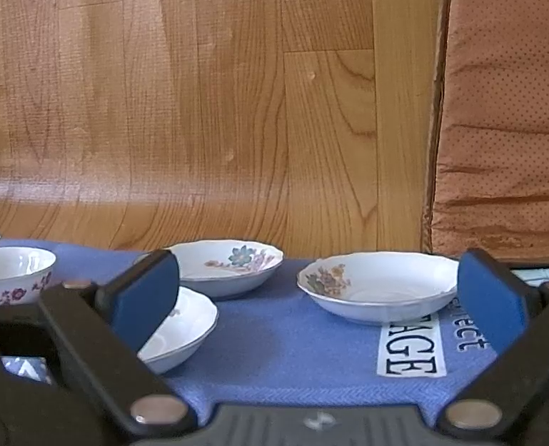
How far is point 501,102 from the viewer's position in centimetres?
44.5

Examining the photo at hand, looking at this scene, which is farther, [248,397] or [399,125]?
[399,125]

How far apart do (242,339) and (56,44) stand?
1.389 ft

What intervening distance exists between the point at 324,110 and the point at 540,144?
21.1 centimetres

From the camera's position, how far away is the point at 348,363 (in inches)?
10.96

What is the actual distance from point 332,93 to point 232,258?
0.601ft

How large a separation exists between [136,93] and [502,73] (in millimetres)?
371

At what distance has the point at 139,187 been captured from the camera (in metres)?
0.562

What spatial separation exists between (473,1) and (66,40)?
43.5 cm

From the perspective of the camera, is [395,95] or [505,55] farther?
[395,95]

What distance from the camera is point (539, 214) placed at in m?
0.449

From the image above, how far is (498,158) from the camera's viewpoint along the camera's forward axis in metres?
0.458

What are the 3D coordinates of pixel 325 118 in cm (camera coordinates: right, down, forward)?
(4.9, -10.1, 50.4)

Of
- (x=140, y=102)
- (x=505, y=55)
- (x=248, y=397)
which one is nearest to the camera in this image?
(x=248, y=397)

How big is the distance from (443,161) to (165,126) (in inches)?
11.14

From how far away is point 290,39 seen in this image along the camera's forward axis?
0.489 metres

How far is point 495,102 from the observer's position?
1.464ft

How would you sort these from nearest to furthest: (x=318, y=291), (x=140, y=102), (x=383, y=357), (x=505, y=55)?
1. (x=383, y=357)
2. (x=318, y=291)
3. (x=505, y=55)
4. (x=140, y=102)

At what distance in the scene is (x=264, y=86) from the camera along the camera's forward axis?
509 mm

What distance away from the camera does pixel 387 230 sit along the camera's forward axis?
0.498 m

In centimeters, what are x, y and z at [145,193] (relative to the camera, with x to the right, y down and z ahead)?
(-13.8, -3.0, 56.0)

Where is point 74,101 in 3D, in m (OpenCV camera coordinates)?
(-0.228, -0.130, 0.562)
